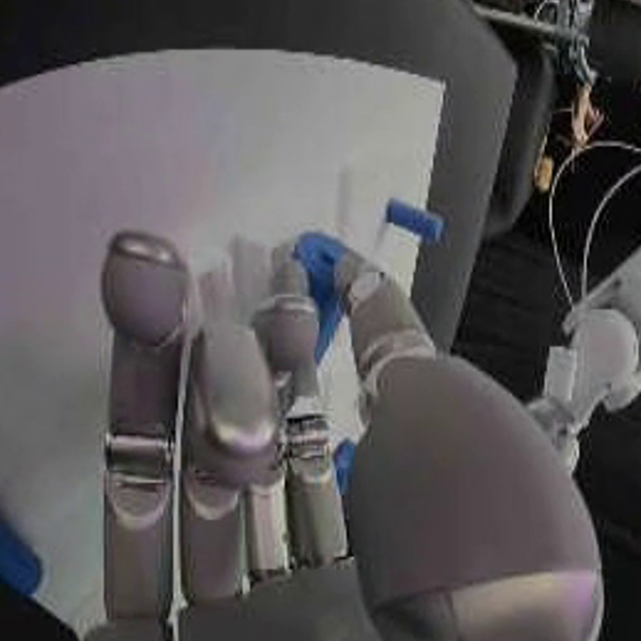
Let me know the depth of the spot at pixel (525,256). About 232.0 cm
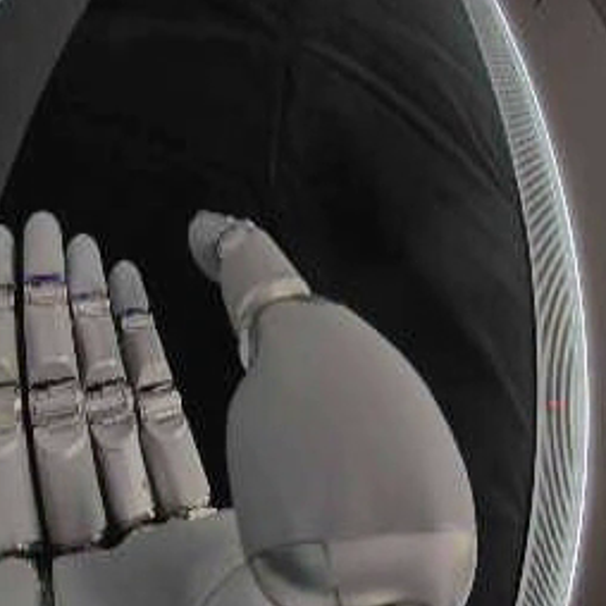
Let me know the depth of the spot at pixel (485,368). About 111.4 cm
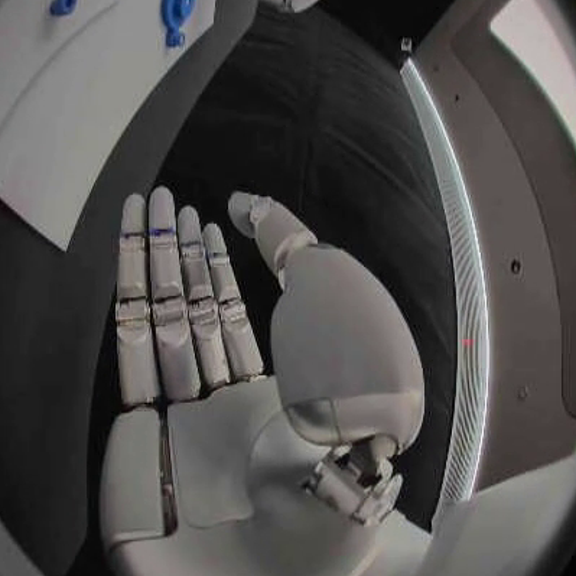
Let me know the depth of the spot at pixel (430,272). About 111.2 cm
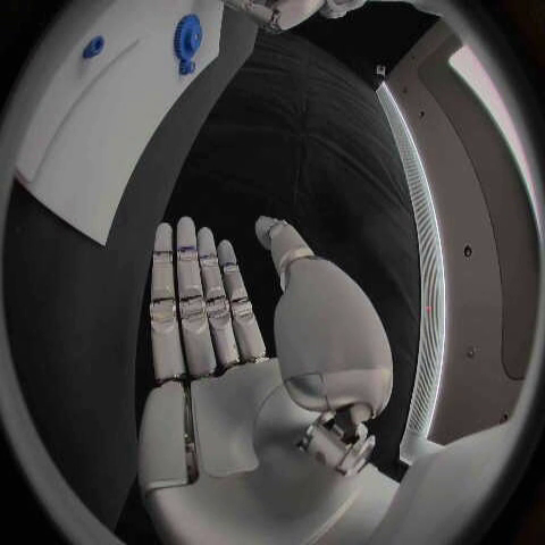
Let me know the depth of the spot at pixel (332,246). About 71.9 cm
